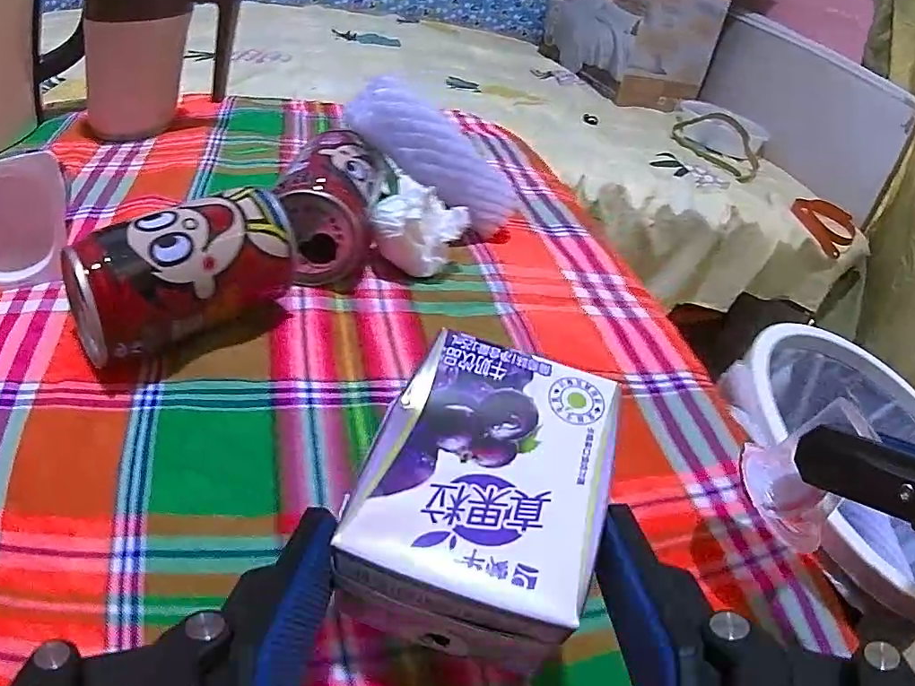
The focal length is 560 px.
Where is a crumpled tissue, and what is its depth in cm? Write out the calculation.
Position in the image: (418, 219)
Edge pixels: (375, 203), (448, 249)
Span in pixels = √((448 - 375)² + (249 - 203)²) = 86 px
Physical span ≈ 4.0 cm
Depth = focal length · physical span / span in pixels = 560 · 4.0 / 86 = 26.0 cm
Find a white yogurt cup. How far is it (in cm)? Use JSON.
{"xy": [5, 214], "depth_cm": 17.1}
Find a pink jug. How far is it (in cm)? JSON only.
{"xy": [141, 39], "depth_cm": 26.9}
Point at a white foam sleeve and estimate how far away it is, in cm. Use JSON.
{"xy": [435, 160], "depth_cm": 26.5}
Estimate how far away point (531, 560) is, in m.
0.099
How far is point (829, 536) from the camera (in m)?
0.211
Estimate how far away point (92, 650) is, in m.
0.110
